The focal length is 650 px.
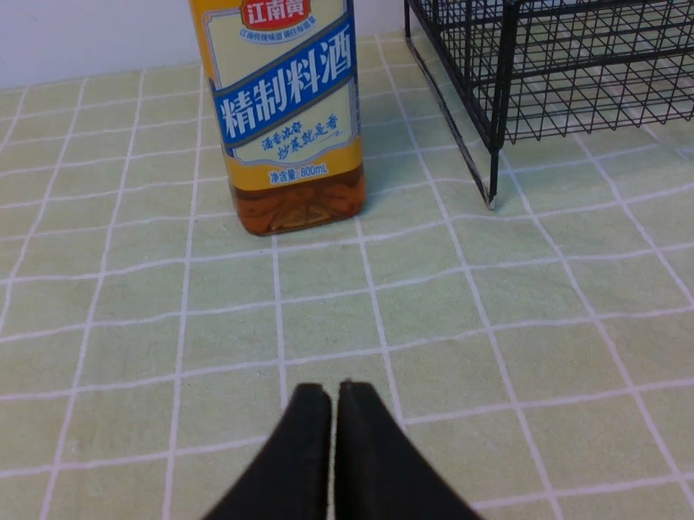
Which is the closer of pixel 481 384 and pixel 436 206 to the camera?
pixel 481 384

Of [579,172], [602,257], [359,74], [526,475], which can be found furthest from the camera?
[359,74]

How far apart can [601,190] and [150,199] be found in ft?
0.873

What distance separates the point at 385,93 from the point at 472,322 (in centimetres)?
23.0

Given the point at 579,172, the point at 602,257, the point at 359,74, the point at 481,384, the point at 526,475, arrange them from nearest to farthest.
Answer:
the point at 526,475 < the point at 481,384 < the point at 602,257 < the point at 579,172 < the point at 359,74

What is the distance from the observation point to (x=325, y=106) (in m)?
0.323

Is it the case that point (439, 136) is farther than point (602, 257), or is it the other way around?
point (439, 136)

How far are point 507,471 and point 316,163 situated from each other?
17.8cm

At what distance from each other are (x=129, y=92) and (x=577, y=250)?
0.360 metres

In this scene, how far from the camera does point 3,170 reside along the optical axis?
17.34 inches

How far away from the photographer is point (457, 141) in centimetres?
42.3

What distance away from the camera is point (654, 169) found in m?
0.385

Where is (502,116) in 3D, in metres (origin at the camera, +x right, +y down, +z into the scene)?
(0.079, -0.073, 0.338)

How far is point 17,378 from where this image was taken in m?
0.301

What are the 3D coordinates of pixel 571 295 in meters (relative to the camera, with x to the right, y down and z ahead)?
(0.107, 0.017, 0.317)

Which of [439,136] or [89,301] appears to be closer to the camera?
[89,301]

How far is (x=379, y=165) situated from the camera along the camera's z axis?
0.413 meters

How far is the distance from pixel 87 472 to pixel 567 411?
0.197 m

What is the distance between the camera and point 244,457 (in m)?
0.263

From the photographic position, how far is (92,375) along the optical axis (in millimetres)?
299

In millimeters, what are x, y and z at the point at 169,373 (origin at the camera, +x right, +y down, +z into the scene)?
(-82, 52, 298)

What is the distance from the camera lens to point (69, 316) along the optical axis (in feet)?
1.081

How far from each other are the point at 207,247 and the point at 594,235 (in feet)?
0.682
